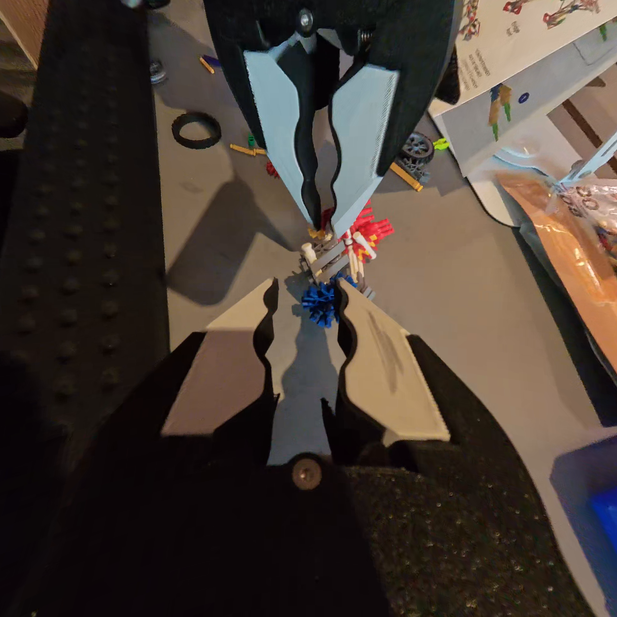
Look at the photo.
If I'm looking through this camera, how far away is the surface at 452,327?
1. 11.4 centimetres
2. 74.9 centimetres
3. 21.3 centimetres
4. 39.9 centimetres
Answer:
3.
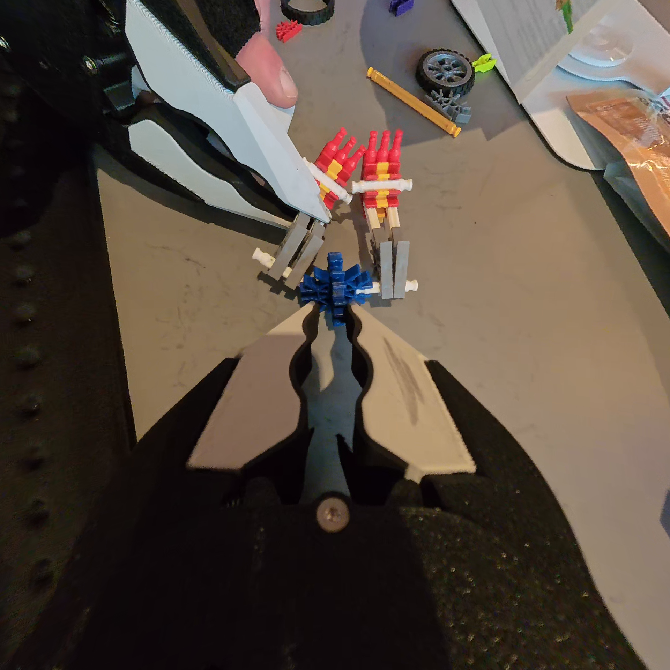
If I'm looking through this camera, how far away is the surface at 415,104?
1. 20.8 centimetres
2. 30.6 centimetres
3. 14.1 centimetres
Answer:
1.
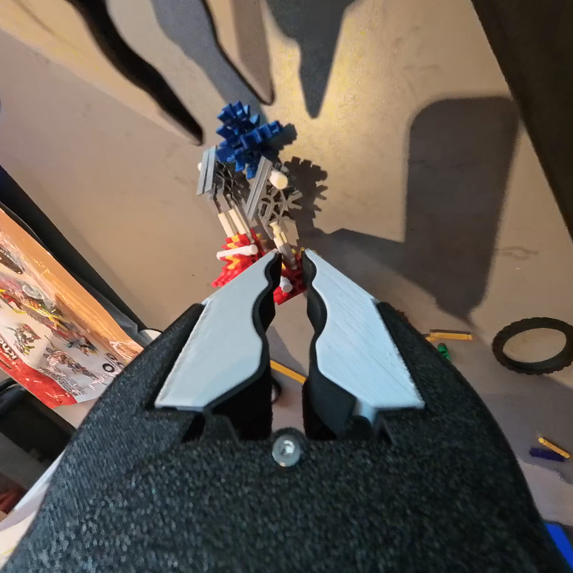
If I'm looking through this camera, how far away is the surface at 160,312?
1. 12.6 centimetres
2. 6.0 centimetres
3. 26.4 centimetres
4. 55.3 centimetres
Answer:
3.
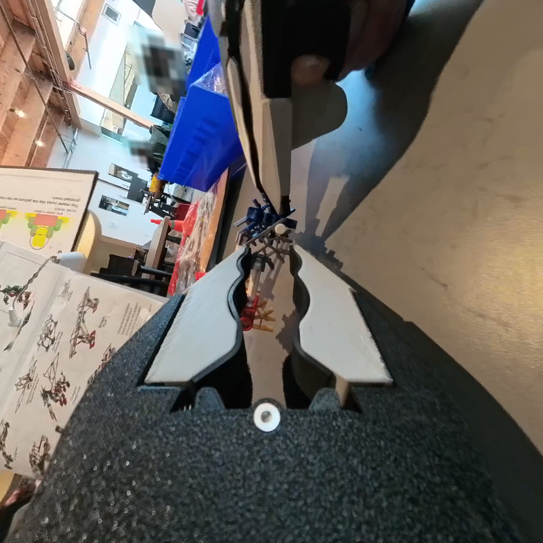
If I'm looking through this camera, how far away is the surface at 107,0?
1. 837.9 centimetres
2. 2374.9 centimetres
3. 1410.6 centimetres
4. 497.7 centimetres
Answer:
4.
